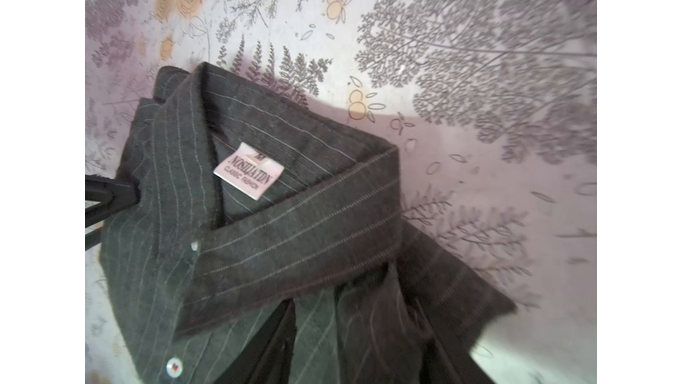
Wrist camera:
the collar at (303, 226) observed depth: 11.6cm
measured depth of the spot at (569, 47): 8.1cm
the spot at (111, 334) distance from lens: 29.6cm
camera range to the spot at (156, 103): 19.3cm
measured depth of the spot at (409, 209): 11.4cm
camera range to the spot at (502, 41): 9.1cm
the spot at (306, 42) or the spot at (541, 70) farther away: the spot at (306, 42)
